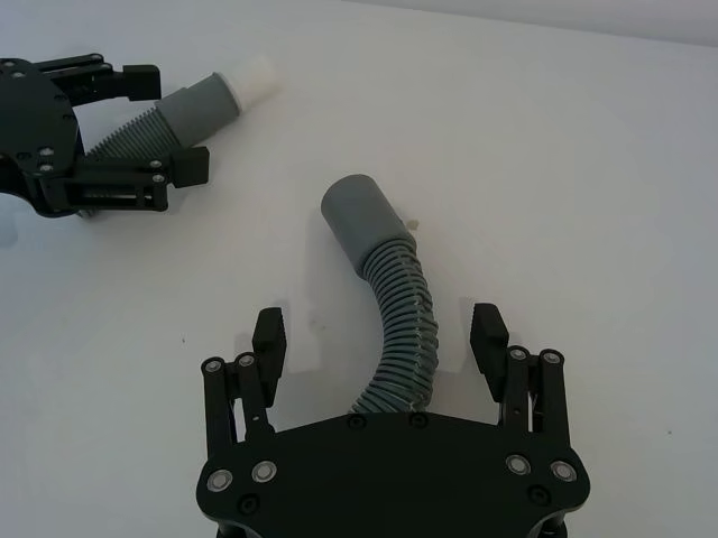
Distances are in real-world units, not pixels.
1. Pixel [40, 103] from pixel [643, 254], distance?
24.7cm.
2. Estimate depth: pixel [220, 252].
19.5cm.
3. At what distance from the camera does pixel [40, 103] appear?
17.3cm.
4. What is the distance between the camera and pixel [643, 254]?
17.4cm.
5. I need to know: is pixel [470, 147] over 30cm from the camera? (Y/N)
N.
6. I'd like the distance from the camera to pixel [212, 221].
20.3cm.
